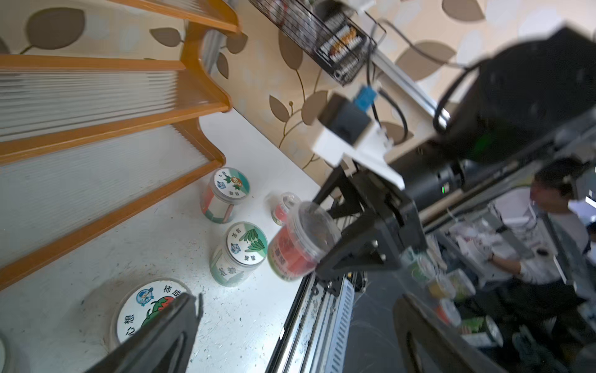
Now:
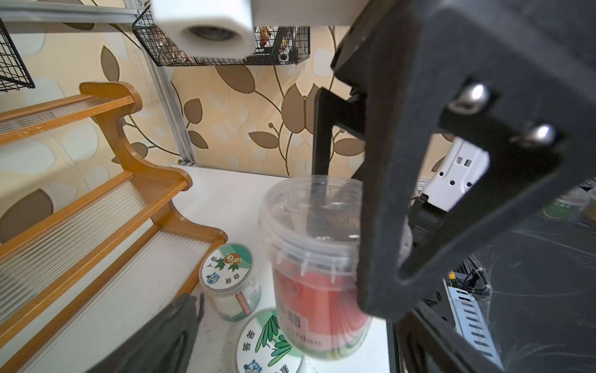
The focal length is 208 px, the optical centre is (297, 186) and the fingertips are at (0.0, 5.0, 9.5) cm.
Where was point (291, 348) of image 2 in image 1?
[260, 251]
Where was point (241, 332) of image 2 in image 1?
[232, 226]
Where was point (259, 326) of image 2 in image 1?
[244, 229]
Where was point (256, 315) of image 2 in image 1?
[244, 223]
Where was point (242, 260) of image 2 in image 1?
[243, 187]
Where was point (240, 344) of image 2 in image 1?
[231, 232]
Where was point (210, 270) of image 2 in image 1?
[220, 179]
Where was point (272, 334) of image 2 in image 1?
[250, 238]
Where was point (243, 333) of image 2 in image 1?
[234, 227]
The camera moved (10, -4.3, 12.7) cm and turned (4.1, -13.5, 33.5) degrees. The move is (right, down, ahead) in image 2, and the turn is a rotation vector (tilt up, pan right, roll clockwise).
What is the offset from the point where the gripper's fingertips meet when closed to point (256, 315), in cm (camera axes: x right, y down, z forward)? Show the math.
Same point in image 1: (244, 223)
Lens distortion: small, but non-square pixels can throw off triangulation
Depth by eye: about 26.2 cm
Right of the camera: about -5.1 cm
Down from the camera: about 15.3 cm
Offset = (right, down, depth) - fingertips = (-5.1, 15.3, 26.2) - (0.0, 5.0, 9.5) = (-5.1, 10.3, 16.7) cm
Would the fingertips close on that exact spot? no
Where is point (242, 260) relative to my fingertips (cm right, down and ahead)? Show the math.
Same point in image 1: (243, 187)
Lens distortion: small
Without the rotation = (243, 187) rotated by (-4.1, 13.5, -33.5) degrees = (304, 216)
Disparity in x = 304 - 242 = 62 px
Pixels from centre = 304 - 297 = 7 px
Depth = (focal length * move right - pixels from centre * move ahead) / disparity = (208 * 10 - 7 * 12.7) / 62 = (2080 - 88.9) / 62 = 1991.1 / 62 = 32.1 cm
Right of the camera: about -8.4 cm
Down from the camera: about 10.8 cm
Offset = (right, down, depth) - fingertips = (-8.4, 10.8, 32.1) - (0.0, 5.0, 9.5) = (-8.4, 5.8, 22.6) cm
Would the fingertips close on that exact spot? no
